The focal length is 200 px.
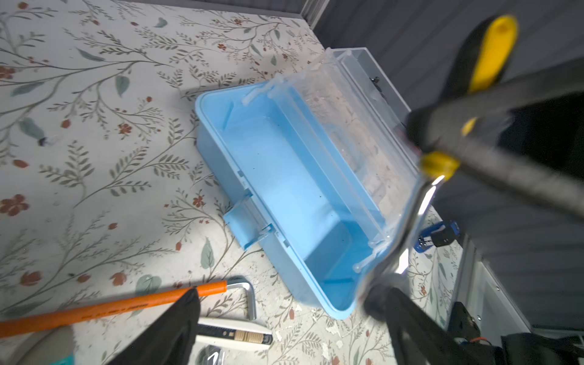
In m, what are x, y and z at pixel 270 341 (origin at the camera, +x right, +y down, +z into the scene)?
(-0.023, 0.160, 0.221)

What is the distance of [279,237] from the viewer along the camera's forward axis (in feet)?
0.666

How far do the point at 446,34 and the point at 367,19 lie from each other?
7.33 inches

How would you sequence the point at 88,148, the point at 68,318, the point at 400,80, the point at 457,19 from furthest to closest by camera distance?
the point at 400,80
the point at 457,19
the point at 88,148
the point at 68,318

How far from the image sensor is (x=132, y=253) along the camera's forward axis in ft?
0.653

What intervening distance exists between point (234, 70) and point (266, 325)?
0.366 metres

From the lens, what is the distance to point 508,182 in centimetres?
8.4

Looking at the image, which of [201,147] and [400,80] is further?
[400,80]

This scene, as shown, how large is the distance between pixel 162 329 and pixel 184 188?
199mm

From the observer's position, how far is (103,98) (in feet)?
0.779

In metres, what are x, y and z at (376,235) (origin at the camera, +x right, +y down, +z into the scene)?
(0.106, 0.063, 0.259)

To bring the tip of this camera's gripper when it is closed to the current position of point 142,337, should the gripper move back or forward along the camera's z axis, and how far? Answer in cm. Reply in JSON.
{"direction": "back", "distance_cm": 2.8}

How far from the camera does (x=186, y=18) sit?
0.348 m

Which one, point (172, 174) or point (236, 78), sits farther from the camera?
point (236, 78)

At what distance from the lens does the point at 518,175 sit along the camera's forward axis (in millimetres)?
82

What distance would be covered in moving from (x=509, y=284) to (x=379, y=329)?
497mm

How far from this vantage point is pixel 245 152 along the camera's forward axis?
30.2 centimetres

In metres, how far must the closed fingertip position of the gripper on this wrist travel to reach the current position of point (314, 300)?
0.142

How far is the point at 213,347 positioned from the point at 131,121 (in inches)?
9.85

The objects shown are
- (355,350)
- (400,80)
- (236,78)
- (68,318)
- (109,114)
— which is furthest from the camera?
(400,80)

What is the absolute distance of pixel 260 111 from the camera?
320mm

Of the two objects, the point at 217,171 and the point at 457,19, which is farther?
the point at 457,19

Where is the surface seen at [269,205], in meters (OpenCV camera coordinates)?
(-0.033, 0.030, 0.289)

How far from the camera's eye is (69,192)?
0.193 m

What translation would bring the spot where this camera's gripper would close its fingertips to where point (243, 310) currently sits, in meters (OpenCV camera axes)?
(-0.054, 0.082, 0.133)

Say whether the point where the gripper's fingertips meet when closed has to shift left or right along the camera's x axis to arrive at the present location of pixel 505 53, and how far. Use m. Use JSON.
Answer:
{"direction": "right", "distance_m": 0.088}

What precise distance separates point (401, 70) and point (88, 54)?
1.951ft
